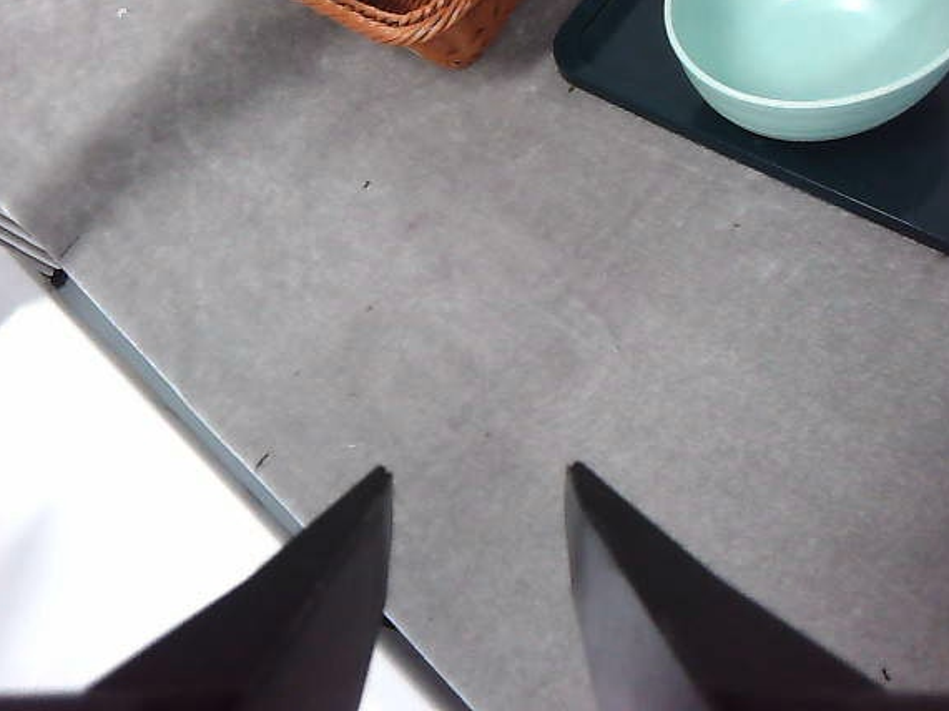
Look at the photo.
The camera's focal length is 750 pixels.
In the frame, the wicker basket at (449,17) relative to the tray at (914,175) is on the left.
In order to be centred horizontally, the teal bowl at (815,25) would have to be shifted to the left.
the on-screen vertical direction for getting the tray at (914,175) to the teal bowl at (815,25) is up
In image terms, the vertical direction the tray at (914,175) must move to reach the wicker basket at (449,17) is up.
